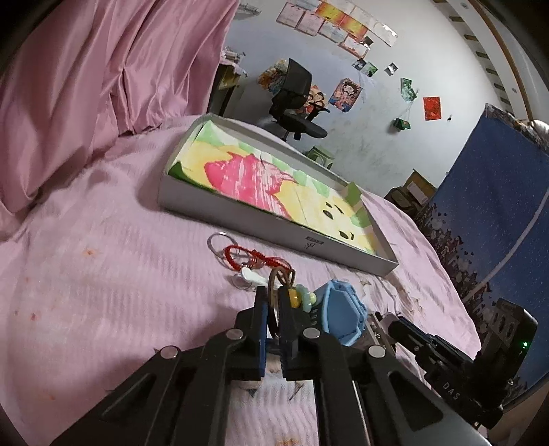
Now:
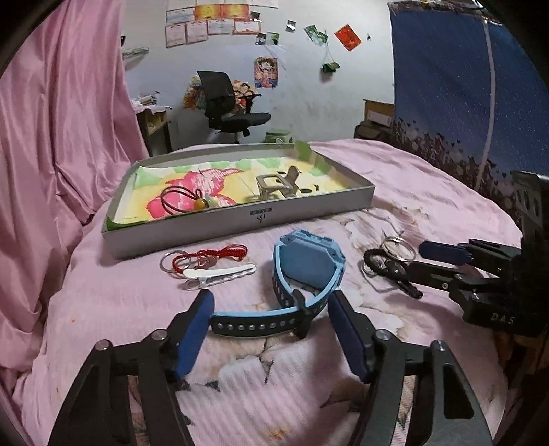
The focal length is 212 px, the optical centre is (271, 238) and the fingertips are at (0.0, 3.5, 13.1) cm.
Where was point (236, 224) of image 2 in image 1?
[286, 238]
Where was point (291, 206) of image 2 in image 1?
[335, 248]
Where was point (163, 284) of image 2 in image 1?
[208, 266]
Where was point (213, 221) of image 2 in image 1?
[269, 224]
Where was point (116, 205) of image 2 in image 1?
[180, 149]
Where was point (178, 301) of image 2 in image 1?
[225, 295]
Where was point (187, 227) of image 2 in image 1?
[244, 217]
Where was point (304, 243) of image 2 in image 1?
[348, 299]
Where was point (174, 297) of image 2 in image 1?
[220, 287]
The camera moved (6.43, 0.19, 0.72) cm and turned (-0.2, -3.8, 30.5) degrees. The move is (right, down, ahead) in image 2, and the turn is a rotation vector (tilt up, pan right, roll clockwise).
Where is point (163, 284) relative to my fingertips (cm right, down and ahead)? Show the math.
In image 1: (208, 266)
Lens distortion: too large to triangulate
Depth: about 14.6 cm
Right of the camera: about -8.4 cm
Down from the camera: about 3.5 cm
From the fingertips = (right, down, depth) - fingertips = (-8.4, 3.5, 14.6) - (0.0, 3.5, 13.1) = (-8.4, 0.0, 1.5) cm
Between the fingers? no
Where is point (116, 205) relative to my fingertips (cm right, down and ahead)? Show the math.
In image 1: (180, 149)
Lens distortion: too large to triangulate
Depth: about 21.1 cm
Right of the camera: about -19.3 cm
Down from the camera: about -4.2 cm
From the fingertips = (right, down, depth) - fingertips = (-19.3, -4.2, 21.1) - (0.0, 3.5, 13.1) = (-19.3, -7.7, 8.0) cm
Between the fingers? no
